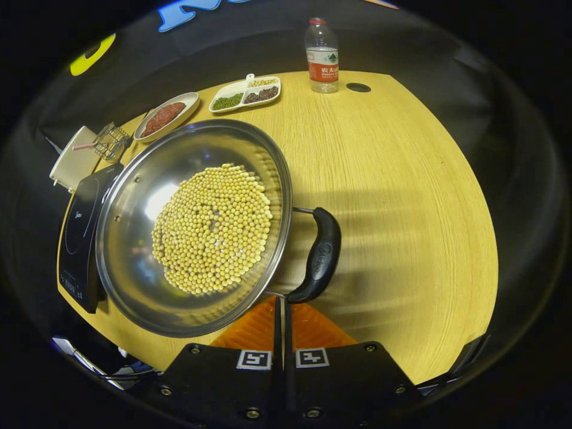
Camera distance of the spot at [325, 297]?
6.8 inches
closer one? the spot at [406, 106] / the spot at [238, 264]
the spot at [238, 264]
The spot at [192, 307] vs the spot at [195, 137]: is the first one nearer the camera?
yes
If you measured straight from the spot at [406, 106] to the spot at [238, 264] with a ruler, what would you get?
18.0 inches
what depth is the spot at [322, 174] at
9.3 inches
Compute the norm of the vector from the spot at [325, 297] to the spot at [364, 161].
7.8 inches
